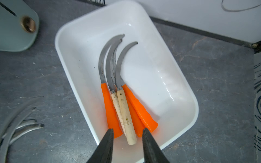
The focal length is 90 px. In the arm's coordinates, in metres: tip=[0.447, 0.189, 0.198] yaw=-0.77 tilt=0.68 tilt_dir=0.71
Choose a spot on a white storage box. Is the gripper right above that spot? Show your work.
White storage box: pixel (155, 84)
Where the gripper would land: (124, 115)
Offset right in the image: about 0.098 m
Offset up in the image: about 0.081 m
Image right, in the arm's axes = (cos(yaw), sin(yaw)) = (cos(-0.77), sin(-0.77)) = (0.718, -0.696)
Image up, in the arm's axes = (-sin(yaw), cos(yaw)) = (0.696, 0.718)
Move = offset right * image right + offset up * image up = 0.098 * (0.718, -0.696) + 0.081 * (0.696, 0.718) = (0.127, -0.010) m
Target = tip + move = (0.447, 0.189) + (0.127, -0.010) = (0.574, 0.179) m
Length of the move = sqrt(0.127^2 + (-0.010)^2) = 0.127 m
Lined up (within 0.02 m)? 0.127 >= 0.02, so no
